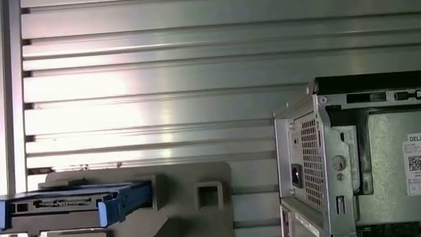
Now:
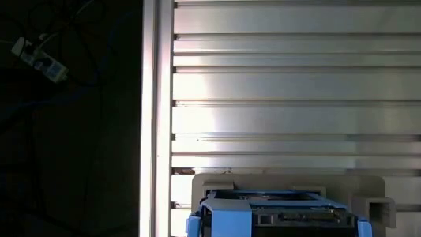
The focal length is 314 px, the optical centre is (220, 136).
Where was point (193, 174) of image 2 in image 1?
[50, 173]
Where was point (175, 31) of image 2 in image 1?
[24, 36]
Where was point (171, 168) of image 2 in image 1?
[27, 169]
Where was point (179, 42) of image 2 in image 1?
[28, 47]
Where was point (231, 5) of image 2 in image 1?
[76, 7]
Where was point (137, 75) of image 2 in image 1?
hidden
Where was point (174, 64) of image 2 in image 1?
[25, 68]
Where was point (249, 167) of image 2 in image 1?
[102, 162]
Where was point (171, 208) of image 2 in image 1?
hidden
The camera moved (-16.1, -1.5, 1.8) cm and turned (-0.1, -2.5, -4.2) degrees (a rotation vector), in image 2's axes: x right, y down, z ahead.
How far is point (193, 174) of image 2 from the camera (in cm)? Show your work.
Match in image 1: (50, 173)
Lens distortion: small
With the camera's turn undone = (50, 173) rotated by (0.1, 2.5, 4.2) degrees = (65, 160)
Parallax in x = 65 - 193 = -128 px
Pixels from centre = 65 - 220 = -155 px
Depth = (focal length * move right - pixels from centre * move ahead) / parallax = (314 * (-16.1) - (-155) * 1.8) / (-128) = (-5055.4 - (-279)) / (-128) = -4776.4 / (-128) = 37.3 cm
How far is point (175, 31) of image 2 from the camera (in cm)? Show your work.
Match in image 1: (24, 36)
Lens distortion: small
With the camera's turn undone = (24, 36) rotated by (0.1, 2.5, 4.2) degrees = (50, 25)
Parallax in x = 50 - 175 = -125 px
Pixels from centre = 50 - 220 = -170 px
Depth = (focal length * move right - pixels from centre * move ahead) / parallax = (314 * (-16.1) - (-170) * 1.8) / (-125) = (-5055.4 - (-306)) / (-125) = -4749.4 / (-125) = 38.0 cm
